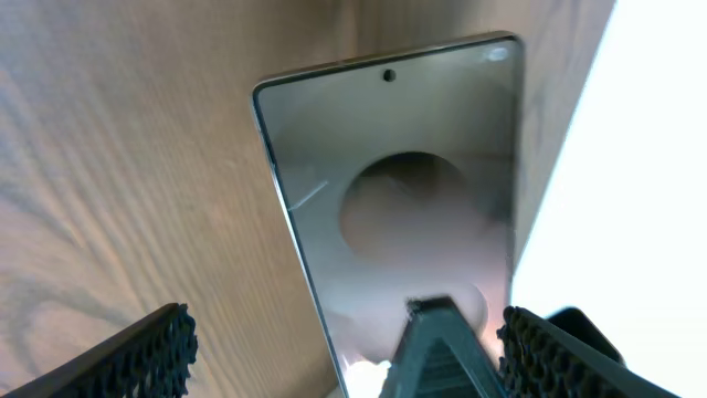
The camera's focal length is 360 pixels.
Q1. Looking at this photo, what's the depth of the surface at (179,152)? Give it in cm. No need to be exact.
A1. 21 cm

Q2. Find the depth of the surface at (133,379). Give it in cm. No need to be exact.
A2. 7 cm

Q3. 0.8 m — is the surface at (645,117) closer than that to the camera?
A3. yes

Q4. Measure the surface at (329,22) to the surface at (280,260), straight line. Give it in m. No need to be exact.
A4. 0.19 m

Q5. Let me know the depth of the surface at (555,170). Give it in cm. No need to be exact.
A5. 54 cm

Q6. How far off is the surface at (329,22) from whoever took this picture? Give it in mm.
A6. 220 mm

